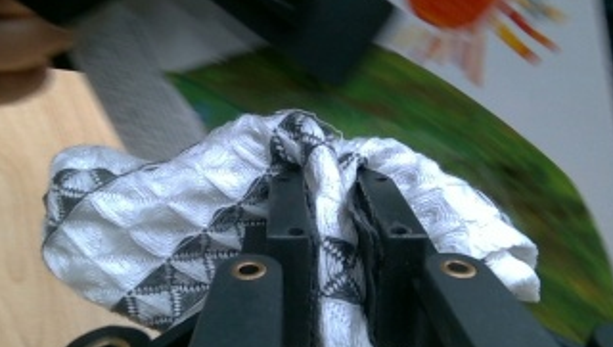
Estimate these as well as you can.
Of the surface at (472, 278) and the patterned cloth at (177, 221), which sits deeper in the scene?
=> The patterned cloth at (177, 221), I'd say.
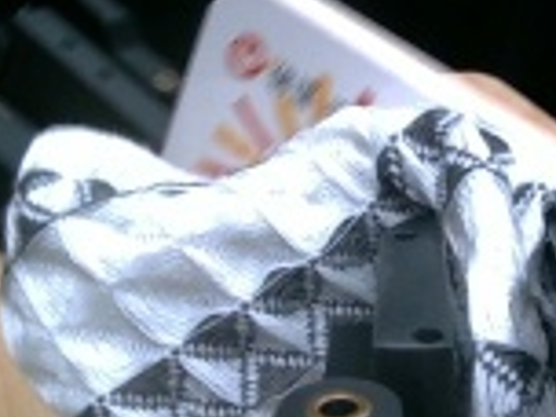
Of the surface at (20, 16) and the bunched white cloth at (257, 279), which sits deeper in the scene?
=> The surface at (20, 16), I'd say.
